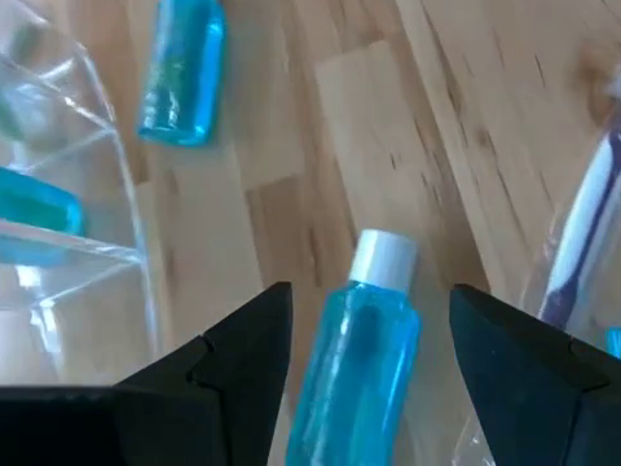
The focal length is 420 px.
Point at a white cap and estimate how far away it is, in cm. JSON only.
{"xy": [384, 260], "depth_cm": 15.2}
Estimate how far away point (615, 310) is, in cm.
15.1
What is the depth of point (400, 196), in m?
0.177
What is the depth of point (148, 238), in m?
0.198
